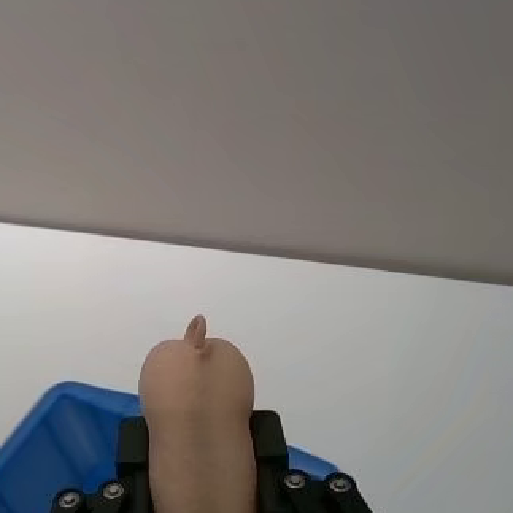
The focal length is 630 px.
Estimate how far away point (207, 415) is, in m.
0.16
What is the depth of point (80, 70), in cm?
50.4
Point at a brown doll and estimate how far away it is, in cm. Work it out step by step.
Pixel: (196, 385)
Opposite edges: (150, 444), (250, 437)
Apparent size = sqrt((250 - 150)^2 + (444 - 437)^2) = 100 px
Actual size: about 2.6 cm
Distance from the camera = focal length * actual size / apparent size = 630 * 2.6 / 100 = 16.4 cm
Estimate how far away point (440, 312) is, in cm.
44.1
